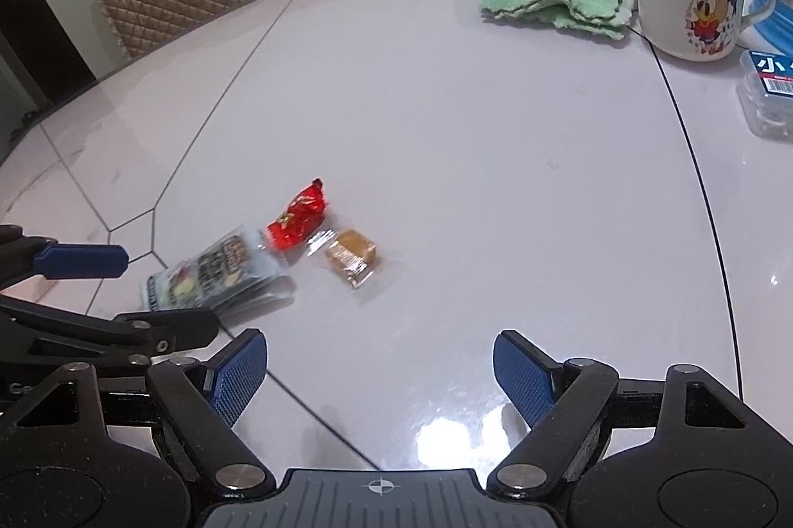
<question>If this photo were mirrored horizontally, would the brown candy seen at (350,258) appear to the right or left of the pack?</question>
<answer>Left.</answer>
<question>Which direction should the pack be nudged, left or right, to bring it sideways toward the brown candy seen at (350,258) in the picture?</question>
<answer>Right.</answer>
